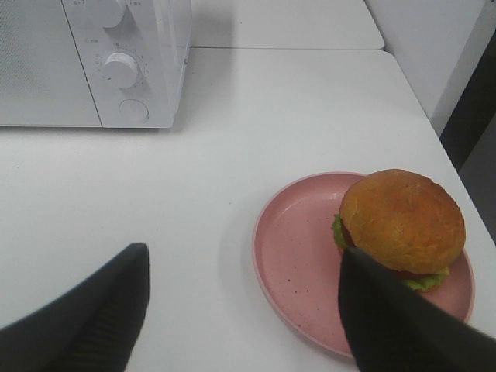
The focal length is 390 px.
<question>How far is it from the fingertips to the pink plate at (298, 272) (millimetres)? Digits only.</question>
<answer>261</answer>
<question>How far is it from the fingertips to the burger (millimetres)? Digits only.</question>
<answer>216</answer>
